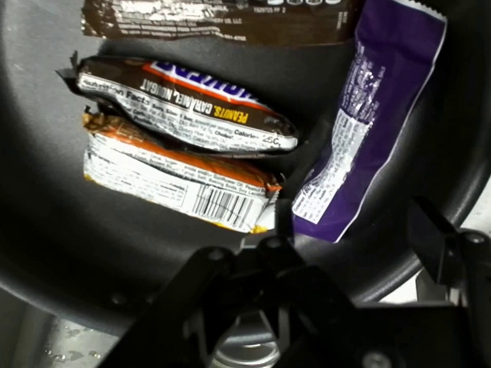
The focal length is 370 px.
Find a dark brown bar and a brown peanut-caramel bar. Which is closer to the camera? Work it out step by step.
Dark brown bar: pixel (223, 23), depth ≈ 16.4 cm
Brown peanut-caramel bar: pixel (192, 110), depth ≈ 19.9 cm
Comparison: 16.4 < 19.9
Closer to the camera: dark brown bar
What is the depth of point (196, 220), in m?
0.249
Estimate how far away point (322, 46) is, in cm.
19.6
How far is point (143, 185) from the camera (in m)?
0.209
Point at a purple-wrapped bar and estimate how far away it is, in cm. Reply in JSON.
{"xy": [386, 102], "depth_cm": 17.9}
